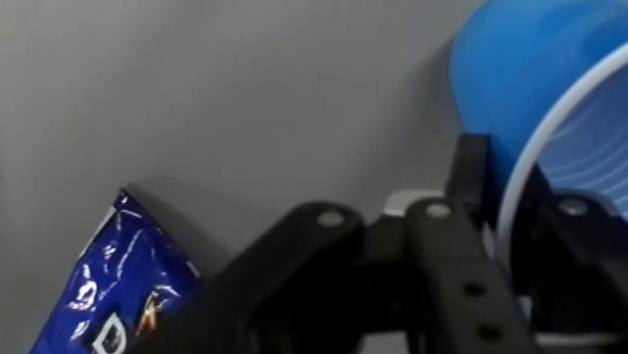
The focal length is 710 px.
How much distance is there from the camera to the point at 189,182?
0.337 m

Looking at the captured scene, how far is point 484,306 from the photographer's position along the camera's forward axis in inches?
3.70

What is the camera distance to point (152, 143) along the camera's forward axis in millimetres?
329

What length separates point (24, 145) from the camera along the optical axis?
1.099 ft

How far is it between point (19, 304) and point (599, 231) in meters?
0.330

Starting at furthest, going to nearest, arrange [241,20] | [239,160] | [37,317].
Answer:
[37,317], [239,160], [241,20]

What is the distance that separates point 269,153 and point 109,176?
0.076m

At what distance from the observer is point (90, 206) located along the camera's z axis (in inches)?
13.70

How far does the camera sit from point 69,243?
0.359 meters

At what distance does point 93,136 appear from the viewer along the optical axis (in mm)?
330

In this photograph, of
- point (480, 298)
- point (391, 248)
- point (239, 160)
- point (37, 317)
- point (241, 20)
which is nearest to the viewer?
point (480, 298)

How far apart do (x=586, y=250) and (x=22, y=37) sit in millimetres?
269

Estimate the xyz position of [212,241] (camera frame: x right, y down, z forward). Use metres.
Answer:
(-0.049, 0.030, 0.352)

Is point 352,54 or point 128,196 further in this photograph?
point 128,196

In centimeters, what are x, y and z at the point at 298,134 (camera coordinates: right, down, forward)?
(-0.7, -1.9, 32.2)

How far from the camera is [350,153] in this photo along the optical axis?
1.063ft

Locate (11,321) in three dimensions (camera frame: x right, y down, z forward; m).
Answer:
(-0.154, 0.072, 0.385)

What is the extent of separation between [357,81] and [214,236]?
0.105m

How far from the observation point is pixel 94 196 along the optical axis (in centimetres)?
34.5

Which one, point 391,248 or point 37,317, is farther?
point 37,317

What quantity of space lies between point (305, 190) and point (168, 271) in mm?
71

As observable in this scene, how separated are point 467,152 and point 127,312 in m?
0.221

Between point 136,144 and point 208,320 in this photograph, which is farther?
point 136,144
